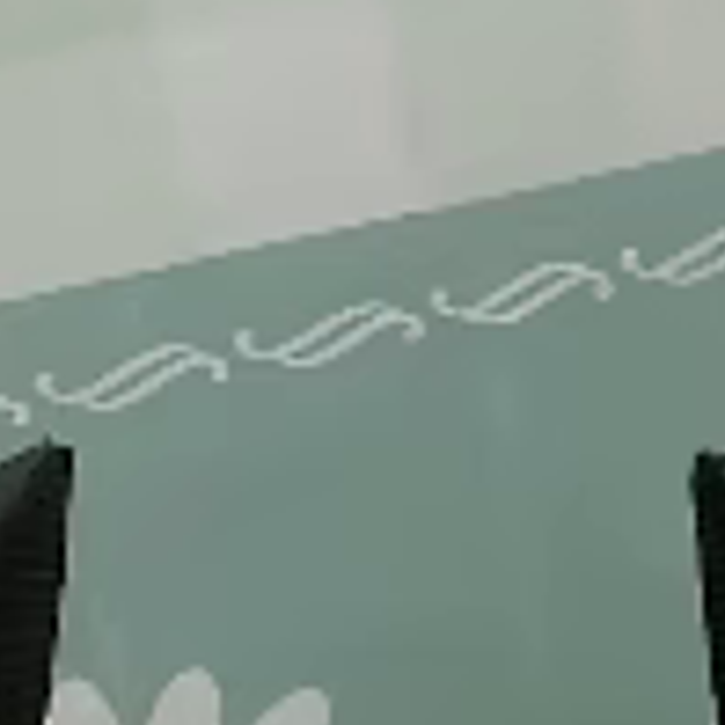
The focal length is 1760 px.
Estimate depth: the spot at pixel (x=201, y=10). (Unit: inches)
It's about 11.2 in away.
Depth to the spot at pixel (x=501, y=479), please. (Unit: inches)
Depth: 12.6 in.
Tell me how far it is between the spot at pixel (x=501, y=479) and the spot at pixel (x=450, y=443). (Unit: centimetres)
Best guess: 1.2 cm.
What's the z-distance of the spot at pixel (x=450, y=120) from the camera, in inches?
11.7 in from the camera.
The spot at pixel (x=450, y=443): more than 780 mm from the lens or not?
no
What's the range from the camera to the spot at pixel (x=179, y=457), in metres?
0.310 m or so.
